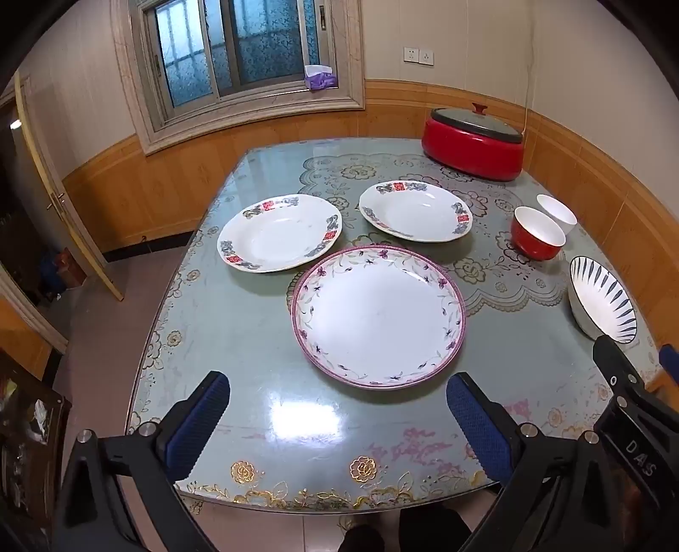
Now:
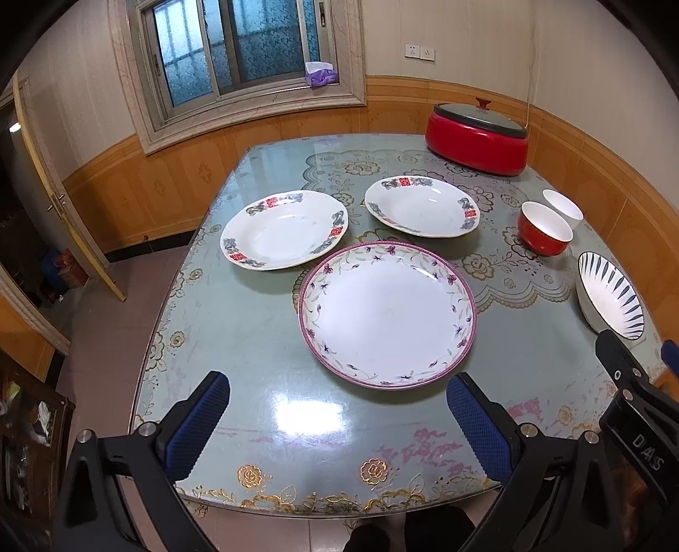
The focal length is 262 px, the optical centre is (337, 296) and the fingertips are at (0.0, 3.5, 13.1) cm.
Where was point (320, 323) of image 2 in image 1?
[313, 324]
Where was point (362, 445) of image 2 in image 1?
[352, 443]
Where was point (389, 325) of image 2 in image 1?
[380, 326]
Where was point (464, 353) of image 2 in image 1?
[453, 355]
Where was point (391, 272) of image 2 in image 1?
[383, 275]
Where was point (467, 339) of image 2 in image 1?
[456, 341]
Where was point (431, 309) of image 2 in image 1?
[421, 311]
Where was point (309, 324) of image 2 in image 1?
[302, 325]
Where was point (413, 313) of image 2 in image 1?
[404, 315]
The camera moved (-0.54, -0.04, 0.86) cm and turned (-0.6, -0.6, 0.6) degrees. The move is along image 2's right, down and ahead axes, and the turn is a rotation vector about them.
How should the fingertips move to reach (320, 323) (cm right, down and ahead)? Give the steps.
Match in image 1: (313, 324)
Lens distortion: small
Without the rotation = (313, 324) rotated by (0.6, 0.6, -0.6) degrees = (316, 321)
Disparity in x = 316 - 320 = -4 px, too small to triangulate
Depth by eye ≈ 28.9 cm
Right of the camera = (x - centre x) * depth / focal length = (320 - 337) * 28.9 / 262 = -1.9 cm
Down from the camera = (y - centre y) * depth / focal length = (323 - 296) * 28.9 / 262 = 3.0 cm
Offset = (right, down, depth) - fingertips = (-1.9, 3.0, 28.9) - (0.0, 3.5, 13.1) = (-1.9, -0.5, 15.8) cm
Between the fingers? no
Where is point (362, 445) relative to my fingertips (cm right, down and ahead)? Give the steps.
Match in image 1: (352, 443)
Lens distortion: too large to triangulate
Depth by eye ≈ 21.6 cm
Right of the camera ≈ 2.3 cm
Down from the camera ≈ 13.9 cm
Offset = (right, down, depth) - fingertips = (2.3, 13.9, 21.6) - (0.0, 3.5, 13.1) = (2.3, 10.4, 8.5) cm
Between the fingers? no
